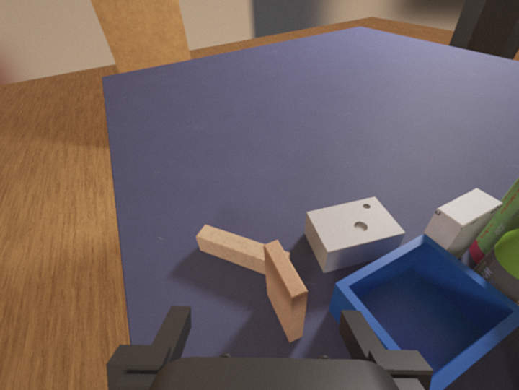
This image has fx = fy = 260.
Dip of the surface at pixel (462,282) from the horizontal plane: 90 degrees
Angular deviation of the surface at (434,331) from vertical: 90 degrees
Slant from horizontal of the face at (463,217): 0 degrees
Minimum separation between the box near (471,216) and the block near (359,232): 1.2 centimeters
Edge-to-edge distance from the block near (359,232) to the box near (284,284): 4.7 centimeters
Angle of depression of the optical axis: 42 degrees
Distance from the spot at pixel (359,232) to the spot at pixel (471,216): 8.4 centimeters
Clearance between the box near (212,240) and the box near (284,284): 0.9 centimeters
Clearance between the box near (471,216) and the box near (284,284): 12.8 centimeters
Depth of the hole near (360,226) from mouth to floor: 0.3 centimeters
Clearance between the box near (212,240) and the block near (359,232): 2.9 centimeters
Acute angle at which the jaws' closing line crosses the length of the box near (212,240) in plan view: 24 degrees
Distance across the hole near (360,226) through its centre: 1.2 centimeters
